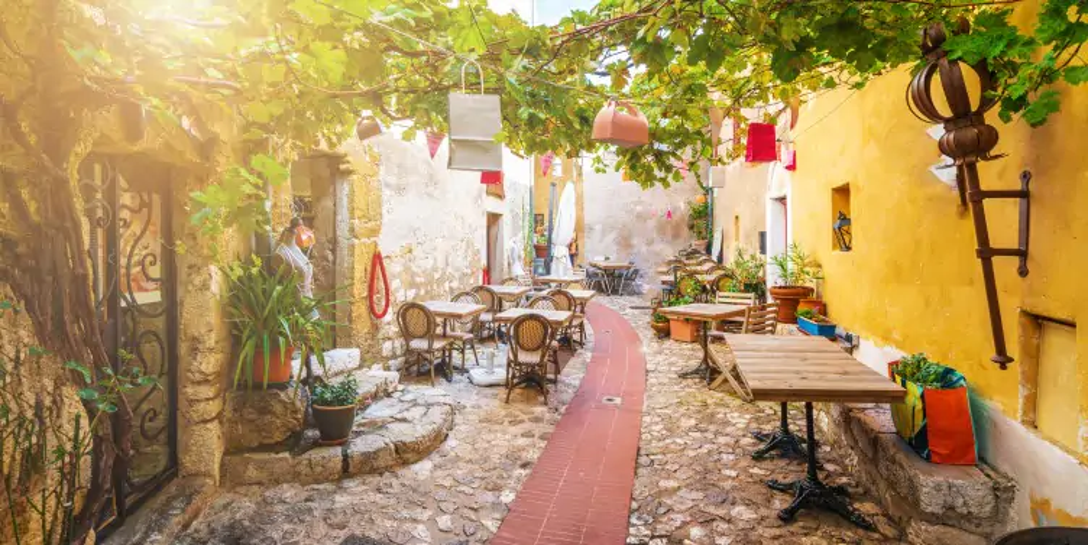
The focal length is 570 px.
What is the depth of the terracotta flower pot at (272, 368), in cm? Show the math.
Opposite edges: (251, 366), (291, 366)
True span ≈ 28.0 cm
Span in pixels = 291 − 251 = 40 px
Distance from the camera = focal length × true span / span in pixels = 570 × 28.0 / 40 = 399.0 cm
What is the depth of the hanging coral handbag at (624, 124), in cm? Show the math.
Opposite edges: (592, 124), (648, 124)
True span ≈ 35.1 cm
Span in pixels = 648 − 592 = 56 px
Distance from the camera = focal length × true span / span in pixels = 570 × 35.1 / 56 = 357.3 cm
